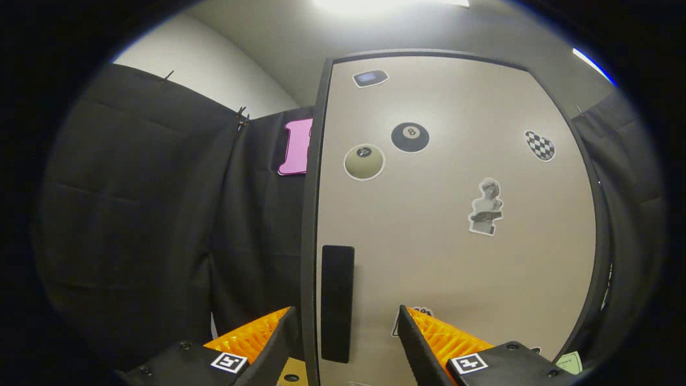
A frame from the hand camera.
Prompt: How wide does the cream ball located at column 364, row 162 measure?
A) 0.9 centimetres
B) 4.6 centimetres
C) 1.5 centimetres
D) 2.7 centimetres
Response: B

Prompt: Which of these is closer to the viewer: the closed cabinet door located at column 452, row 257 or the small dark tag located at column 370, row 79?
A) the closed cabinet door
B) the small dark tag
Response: A

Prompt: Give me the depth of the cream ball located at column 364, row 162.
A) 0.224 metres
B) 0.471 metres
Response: A

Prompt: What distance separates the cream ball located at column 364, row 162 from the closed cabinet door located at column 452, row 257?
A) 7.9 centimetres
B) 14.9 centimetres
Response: B

